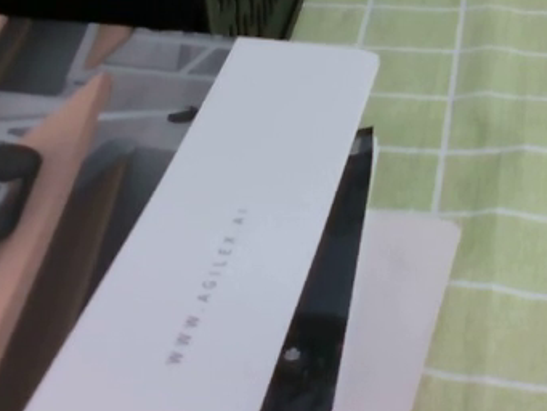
Operator: Can you tell how far the point at [443, 241] is from the camera (cm)? A rough figure will do. Don't use digits.
Robot: forty centimetres
Operator: Range to the point at [265, 84] (cm)? A rough figure will do. Don't use digits.
Robot: twenty-seven centimetres
Operator: What's farther from the viewpoint: the point at [223, 355] or the point at [121, 124]?
Robot: the point at [121, 124]
Operator: which is deeper the point at [252, 223] or the point at [384, 195]
Robot: the point at [384, 195]
Operator: what is distance of the point at [32, 79] to the camera
(Unit: cm) A rough figure will do. Don't use digits.
Robot: twenty-nine centimetres
